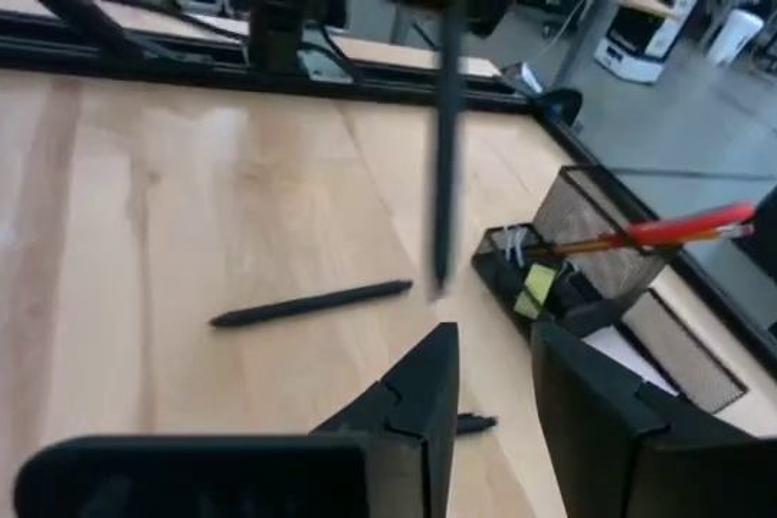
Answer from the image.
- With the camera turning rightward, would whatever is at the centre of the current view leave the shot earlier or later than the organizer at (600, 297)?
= earlier
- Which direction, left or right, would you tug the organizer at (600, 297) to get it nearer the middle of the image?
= left
